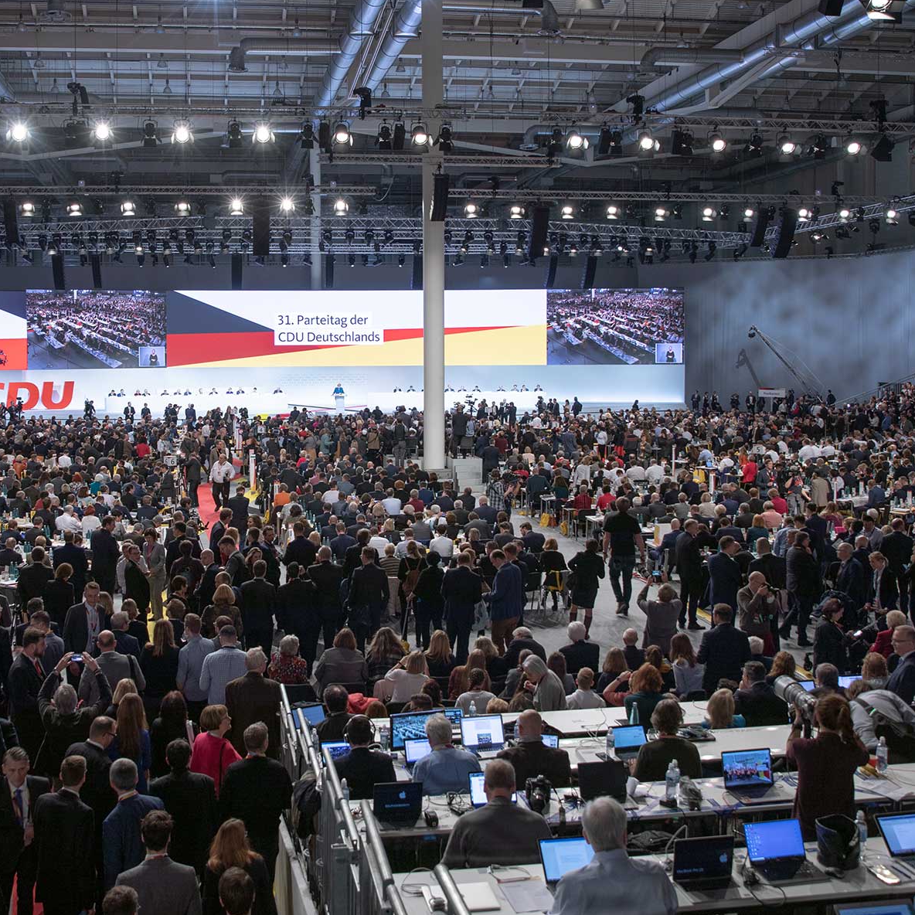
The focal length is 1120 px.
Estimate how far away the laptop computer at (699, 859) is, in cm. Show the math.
Edge pixels: (672, 862), (733, 862)
True size: about 24.4 cm
Apparent size = 733 - 672 = 61 px
Depth = focal length * true size / apparent size = 1120 * 24.4 / 61 = 448.0 cm
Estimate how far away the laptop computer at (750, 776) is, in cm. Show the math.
Edge pixels: (722, 772), (773, 772)
True size: about 25.0 cm
Apparent size = 773 - 722 = 51 px
Depth = focal length * true size / apparent size = 1120 * 25.0 / 51 = 549.0 cm
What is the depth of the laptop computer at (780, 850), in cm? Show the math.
Edge pixels: (770, 820), (781, 881)
True size: about 25.4 cm
Apparent size = sqrt((781 - 770)^2 + (881 - 820)^2) = 62 px
Depth = focal length * true size / apparent size = 1120 * 25.4 / 62 = 458.8 cm
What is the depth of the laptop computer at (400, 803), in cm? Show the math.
Edge pixels: (373, 803), (422, 803)
True size: about 22.9 cm
Apparent size = 422 - 373 = 49 px
Depth = focal length * true size / apparent size = 1120 * 22.9 / 49 = 523.4 cm
